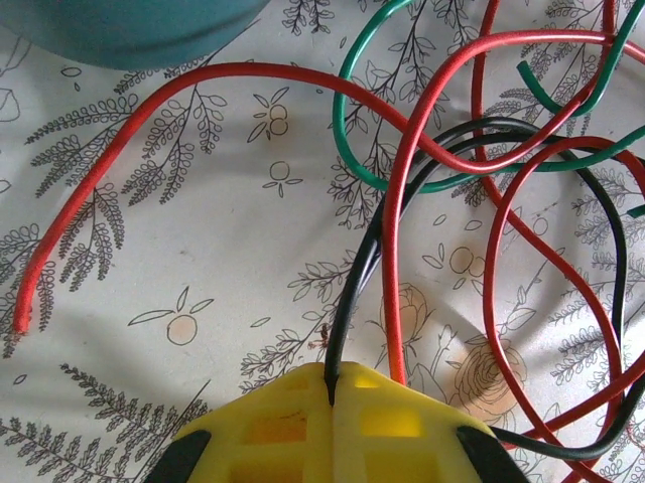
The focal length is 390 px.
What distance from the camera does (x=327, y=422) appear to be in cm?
6.6

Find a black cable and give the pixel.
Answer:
[353, 302]

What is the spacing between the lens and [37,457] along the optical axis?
100 millimetres

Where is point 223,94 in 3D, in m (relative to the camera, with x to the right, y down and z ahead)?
(-0.029, -0.041, 0.109)

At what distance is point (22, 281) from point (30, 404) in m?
0.032

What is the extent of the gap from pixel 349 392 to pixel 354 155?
2.74 inches

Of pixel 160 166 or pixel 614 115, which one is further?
pixel 614 115

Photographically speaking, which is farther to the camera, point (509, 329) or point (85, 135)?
point (509, 329)

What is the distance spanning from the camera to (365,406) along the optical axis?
0.071 metres

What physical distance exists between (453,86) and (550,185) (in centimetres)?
4.8

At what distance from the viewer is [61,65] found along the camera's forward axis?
10.0 centimetres

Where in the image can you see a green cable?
(340,121)

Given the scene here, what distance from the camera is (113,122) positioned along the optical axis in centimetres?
10.3

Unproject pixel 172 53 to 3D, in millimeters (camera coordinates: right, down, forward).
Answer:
(-40, -49, 101)

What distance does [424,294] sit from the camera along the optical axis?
0.124 m

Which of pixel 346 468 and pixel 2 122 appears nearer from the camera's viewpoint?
pixel 346 468

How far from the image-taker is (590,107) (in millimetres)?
119

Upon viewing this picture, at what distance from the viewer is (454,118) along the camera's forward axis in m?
0.125

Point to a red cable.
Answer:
(392,261)

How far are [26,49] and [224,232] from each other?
2.64 inches
